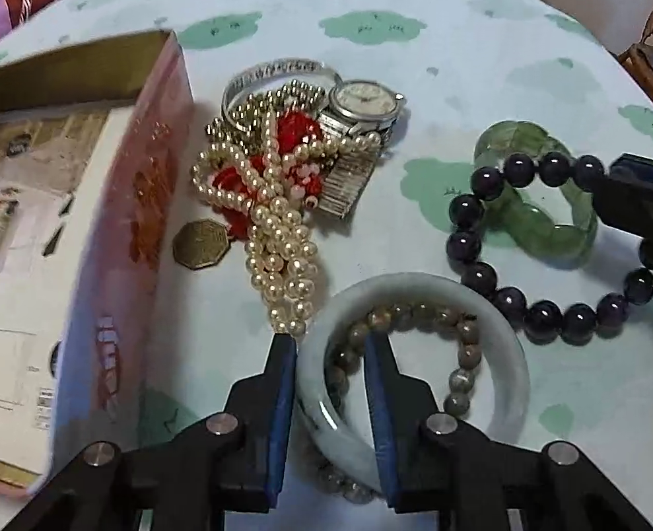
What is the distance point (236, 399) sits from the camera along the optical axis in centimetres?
9.0

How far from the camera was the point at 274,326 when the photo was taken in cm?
13.6

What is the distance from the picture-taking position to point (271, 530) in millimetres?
101

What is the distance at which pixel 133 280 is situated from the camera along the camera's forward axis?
124 mm

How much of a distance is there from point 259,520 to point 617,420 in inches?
4.89

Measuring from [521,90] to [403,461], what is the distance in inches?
8.50

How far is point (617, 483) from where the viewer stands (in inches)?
3.89

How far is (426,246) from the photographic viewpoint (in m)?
0.155

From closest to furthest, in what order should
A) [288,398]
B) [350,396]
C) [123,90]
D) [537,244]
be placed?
[288,398]
[350,396]
[537,244]
[123,90]

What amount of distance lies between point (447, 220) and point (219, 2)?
243mm

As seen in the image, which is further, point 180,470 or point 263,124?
point 263,124

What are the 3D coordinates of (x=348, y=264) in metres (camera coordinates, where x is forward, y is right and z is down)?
(0.151, 0.008, 0.000)

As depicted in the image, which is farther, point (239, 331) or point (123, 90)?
point (123, 90)

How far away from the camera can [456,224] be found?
15.2 cm

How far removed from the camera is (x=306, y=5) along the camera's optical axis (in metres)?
0.250

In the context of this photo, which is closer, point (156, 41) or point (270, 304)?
point (270, 304)

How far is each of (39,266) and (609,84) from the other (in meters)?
0.344

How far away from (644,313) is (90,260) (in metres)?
0.195

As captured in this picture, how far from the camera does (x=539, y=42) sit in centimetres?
22.8

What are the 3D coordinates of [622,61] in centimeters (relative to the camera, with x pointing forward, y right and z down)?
(68.3, 70.9, -47.1)

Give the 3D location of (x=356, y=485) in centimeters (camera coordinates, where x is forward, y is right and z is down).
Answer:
(10.7, 0.9, 6.5)

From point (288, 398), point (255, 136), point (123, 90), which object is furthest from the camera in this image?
point (123, 90)

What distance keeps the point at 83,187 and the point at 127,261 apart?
78 mm
